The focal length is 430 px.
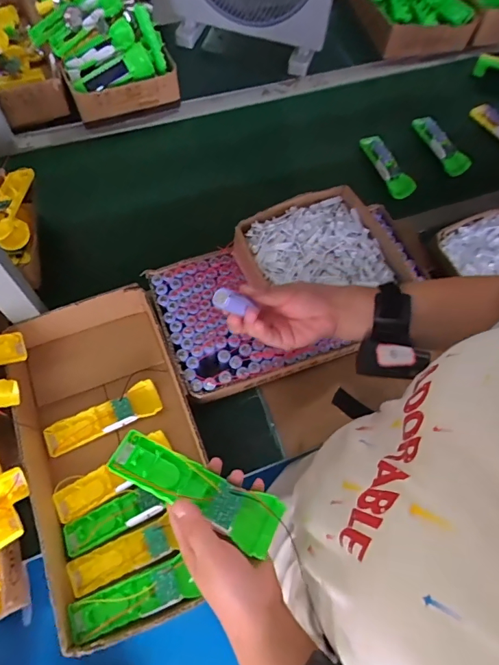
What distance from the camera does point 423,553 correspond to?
0.233m

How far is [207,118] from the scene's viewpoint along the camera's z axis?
0.944 m

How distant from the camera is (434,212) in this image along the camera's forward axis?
830mm

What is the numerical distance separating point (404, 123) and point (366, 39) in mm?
213

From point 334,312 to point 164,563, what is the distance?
360 mm

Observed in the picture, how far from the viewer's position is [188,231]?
3.547 feet

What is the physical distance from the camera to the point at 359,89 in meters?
1.015

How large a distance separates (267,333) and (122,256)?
2.438 feet

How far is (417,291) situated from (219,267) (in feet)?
1.060

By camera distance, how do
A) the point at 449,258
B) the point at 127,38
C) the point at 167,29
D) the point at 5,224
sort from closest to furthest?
1. the point at 5,224
2. the point at 449,258
3. the point at 127,38
4. the point at 167,29

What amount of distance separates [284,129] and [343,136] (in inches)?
6.03

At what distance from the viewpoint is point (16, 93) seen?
0.820m

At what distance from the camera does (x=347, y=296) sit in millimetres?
460

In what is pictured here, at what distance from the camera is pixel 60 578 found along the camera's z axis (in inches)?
20.18

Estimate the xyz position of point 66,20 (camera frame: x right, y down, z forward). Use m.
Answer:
(-0.356, -0.605, 0.842)

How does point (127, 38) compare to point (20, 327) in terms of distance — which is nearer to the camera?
point (20, 327)

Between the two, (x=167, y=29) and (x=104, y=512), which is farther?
(x=167, y=29)

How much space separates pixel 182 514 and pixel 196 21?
117.4 cm

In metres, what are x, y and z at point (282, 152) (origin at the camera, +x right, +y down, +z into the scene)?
(0.077, -0.423, 1.020)

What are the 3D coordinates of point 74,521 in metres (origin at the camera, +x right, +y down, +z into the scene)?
(-0.228, 0.246, 0.565)

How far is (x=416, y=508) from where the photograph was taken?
10.06 inches

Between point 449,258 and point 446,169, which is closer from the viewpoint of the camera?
point 449,258

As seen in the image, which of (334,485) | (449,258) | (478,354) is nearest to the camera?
(478,354)
